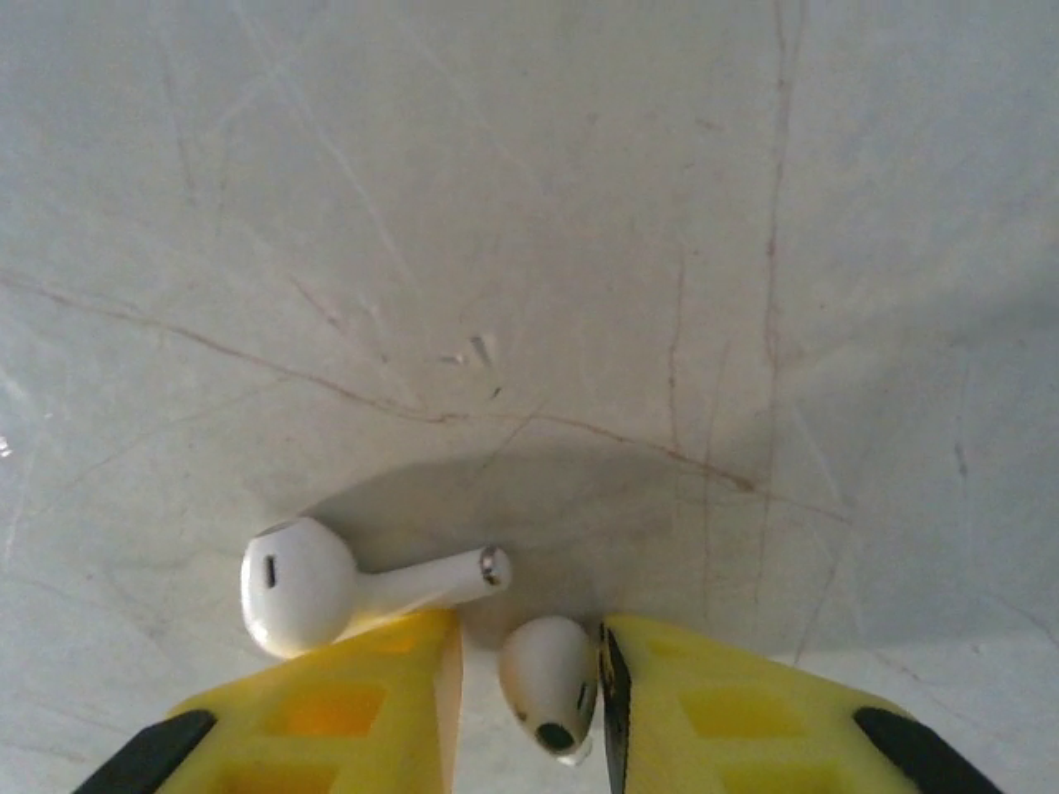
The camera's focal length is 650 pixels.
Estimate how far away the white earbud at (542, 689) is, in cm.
8.3
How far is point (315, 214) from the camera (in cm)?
6.3
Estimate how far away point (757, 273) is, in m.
0.063
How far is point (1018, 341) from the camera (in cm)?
6.5
